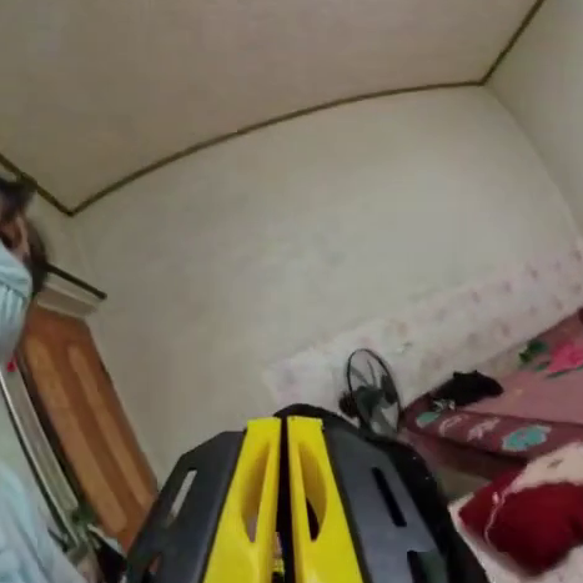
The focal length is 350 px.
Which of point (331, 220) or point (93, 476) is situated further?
point (331, 220)

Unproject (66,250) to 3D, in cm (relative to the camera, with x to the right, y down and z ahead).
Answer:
(-126.3, -32.2, 183.2)

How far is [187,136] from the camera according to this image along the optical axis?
2035mm

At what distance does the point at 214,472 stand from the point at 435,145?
263.1cm

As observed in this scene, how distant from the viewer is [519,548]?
356mm

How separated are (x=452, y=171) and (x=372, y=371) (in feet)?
5.026

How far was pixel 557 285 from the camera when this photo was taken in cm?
205.4

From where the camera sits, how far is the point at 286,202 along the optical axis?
2105 mm

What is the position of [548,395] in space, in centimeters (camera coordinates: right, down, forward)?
(105.4, 32.9, 117.4)

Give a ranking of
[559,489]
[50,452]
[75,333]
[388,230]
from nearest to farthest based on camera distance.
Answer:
1. [559,489]
2. [50,452]
3. [75,333]
4. [388,230]

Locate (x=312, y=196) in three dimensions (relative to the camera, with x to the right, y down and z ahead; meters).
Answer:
(0.123, -0.566, 2.121)

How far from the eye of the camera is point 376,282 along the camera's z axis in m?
2.000

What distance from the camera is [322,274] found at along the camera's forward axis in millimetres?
2005

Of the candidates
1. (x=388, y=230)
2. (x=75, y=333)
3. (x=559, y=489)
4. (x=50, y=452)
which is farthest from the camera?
(x=388, y=230)

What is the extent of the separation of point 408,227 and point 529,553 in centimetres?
194.1

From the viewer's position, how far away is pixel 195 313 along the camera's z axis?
1.928 m

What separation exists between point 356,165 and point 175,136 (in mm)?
1066

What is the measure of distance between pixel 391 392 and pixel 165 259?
4.676 feet

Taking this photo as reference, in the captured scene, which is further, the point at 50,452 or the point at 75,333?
the point at 75,333

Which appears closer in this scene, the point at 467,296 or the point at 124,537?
the point at 124,537

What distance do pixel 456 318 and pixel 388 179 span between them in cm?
93.6

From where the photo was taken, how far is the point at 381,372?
1.553 meters

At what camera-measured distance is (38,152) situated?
150.1 cm
